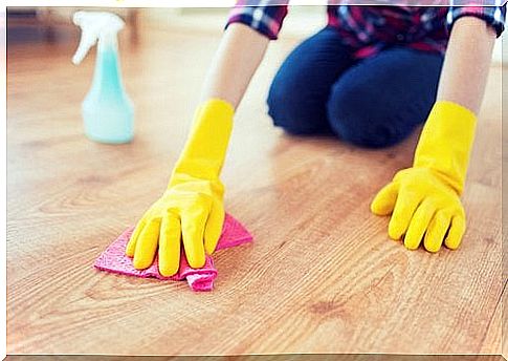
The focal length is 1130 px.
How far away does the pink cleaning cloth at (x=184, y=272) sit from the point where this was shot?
64.1in

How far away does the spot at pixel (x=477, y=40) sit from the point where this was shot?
70.9in

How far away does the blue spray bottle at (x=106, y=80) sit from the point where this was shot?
85.1in

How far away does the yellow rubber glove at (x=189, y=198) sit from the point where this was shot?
67.4in

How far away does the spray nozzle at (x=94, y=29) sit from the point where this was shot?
83.0in

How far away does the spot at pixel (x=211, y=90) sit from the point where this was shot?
73.2in

